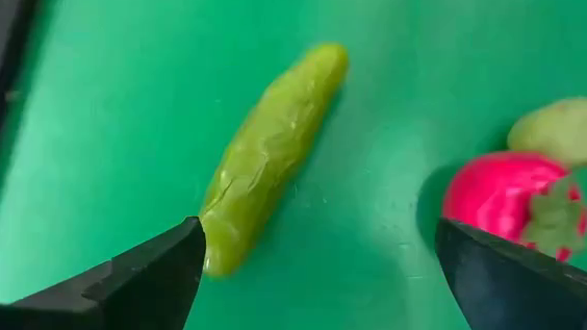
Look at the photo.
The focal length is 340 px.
### What's the length of the vector from the surface at (252, 45) to the surface at (317, 58)?
1. 10.3 centimetres
2. 6.9 centimetres
3. 15.2 centimetres
4. 4.7 centimetres
2. 6.9 centimetres

### Seen from the camera, which is farther off, the surface at (542, 127) or the surface at (32, 132)?
1. the surface at (32, 132)
2. the surface at (542, 127)
1. the surface at (32, 132)

### please estimate depth for the surface at (65, 284)
1. 3.0 centimetres
2. 1.5 centimetres
3. 6.3 centimetres
4. 0.7 centimetres
3. 6.3 centimetres

### Could you figure out which of the surface at (498, 200) and the surface at (252, 45) is farther away?
1. the surface at (252, 45)
2. the surface at (498, 200)
1. the surface at (252, 45)

